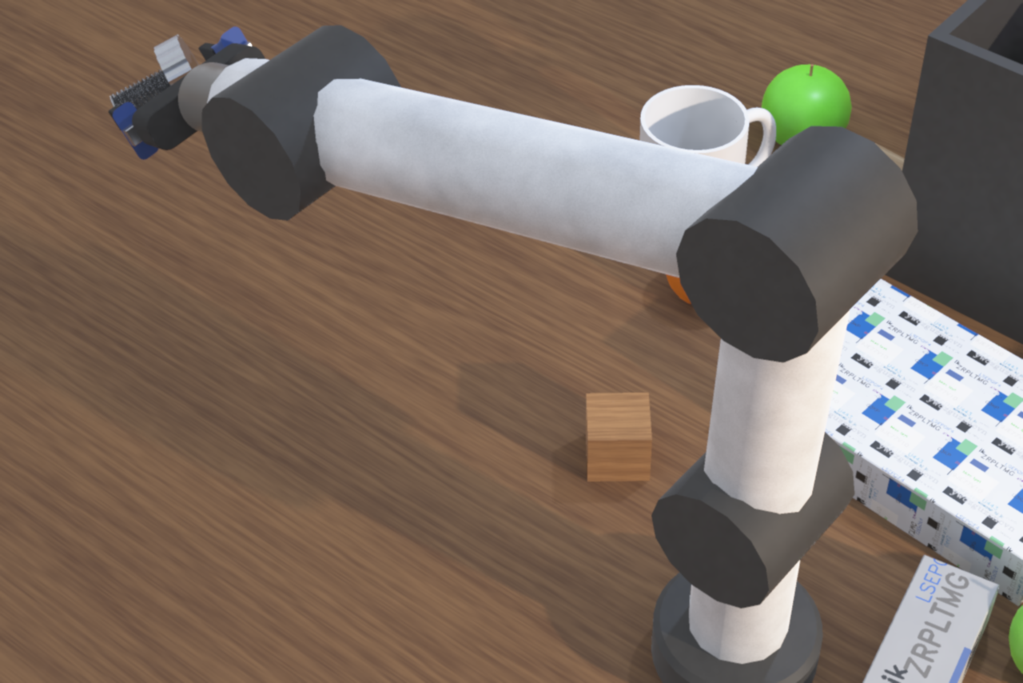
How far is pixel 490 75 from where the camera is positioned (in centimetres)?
144.4

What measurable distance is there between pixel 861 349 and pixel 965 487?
13.3cm

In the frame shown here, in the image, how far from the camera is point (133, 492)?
1.126 m

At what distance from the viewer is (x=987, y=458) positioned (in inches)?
42.20

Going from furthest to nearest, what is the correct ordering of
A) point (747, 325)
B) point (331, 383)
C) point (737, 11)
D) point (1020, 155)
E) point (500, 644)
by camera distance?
point (737, 11) > point (331, 383) > point (1020, 155) > point (500, 644) > point (747, 325)

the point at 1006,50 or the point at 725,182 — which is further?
the point at 1006,50

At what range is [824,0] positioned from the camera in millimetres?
1511

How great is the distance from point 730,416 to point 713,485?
6.0cm

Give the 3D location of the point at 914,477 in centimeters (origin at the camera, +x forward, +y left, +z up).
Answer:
(106.2, -26.1, -8.8)

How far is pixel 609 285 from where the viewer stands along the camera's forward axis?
4.123ft

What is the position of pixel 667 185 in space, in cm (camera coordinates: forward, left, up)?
(77.7, -7.4, 7.3)

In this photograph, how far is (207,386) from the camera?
119.3 cm

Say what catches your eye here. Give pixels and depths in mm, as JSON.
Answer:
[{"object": "cube", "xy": [618, 437], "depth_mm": 1094}]

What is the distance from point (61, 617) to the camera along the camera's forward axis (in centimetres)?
105.5

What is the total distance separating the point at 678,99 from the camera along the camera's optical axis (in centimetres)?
126.8

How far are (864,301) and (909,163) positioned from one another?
104 mm
